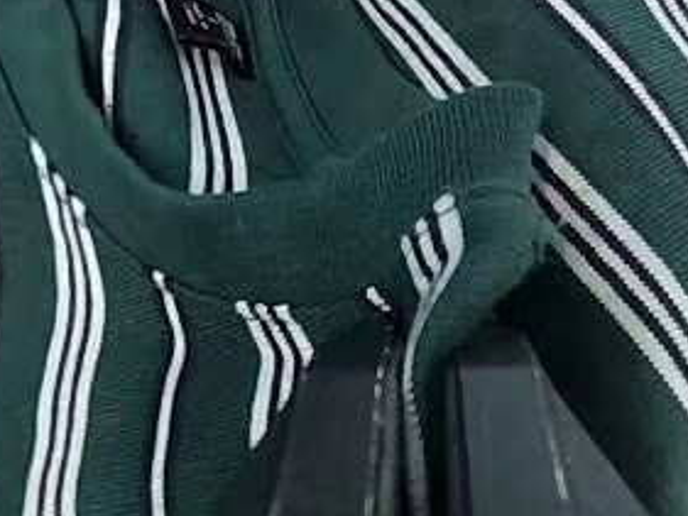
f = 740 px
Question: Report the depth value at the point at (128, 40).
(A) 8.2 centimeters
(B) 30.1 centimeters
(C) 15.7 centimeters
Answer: C

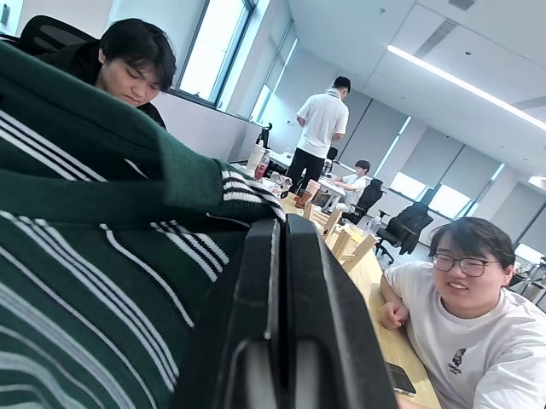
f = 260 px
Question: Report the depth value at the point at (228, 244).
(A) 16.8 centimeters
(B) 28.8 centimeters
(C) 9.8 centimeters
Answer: C

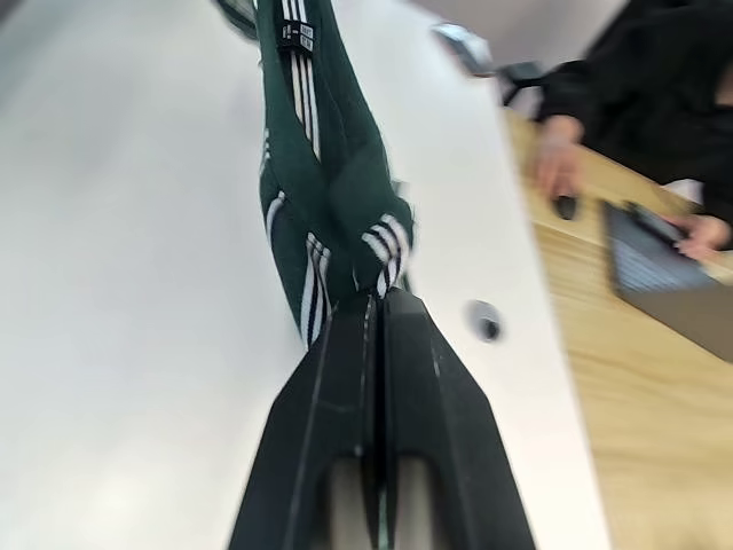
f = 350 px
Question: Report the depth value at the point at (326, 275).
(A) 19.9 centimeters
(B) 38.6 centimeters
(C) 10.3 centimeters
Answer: C

